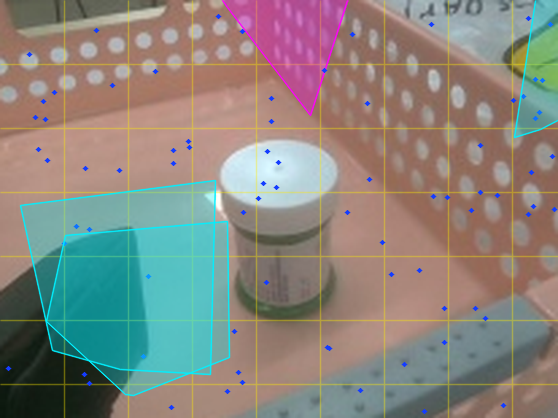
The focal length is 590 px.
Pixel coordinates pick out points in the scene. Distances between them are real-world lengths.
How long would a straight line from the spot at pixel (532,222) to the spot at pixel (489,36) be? 23.0 centimeters.
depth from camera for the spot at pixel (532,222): 19.1 centimeters.
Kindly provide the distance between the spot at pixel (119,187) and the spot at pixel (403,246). 14.0 centimeters.
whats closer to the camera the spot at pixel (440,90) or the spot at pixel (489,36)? The spot at pixel (440,90).
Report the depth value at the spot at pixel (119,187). 29.4 centimeters.
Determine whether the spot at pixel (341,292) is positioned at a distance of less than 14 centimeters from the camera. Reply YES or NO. NO.
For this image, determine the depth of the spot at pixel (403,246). 24.8 centimeters.
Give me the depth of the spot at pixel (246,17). 35.4 centimeters.
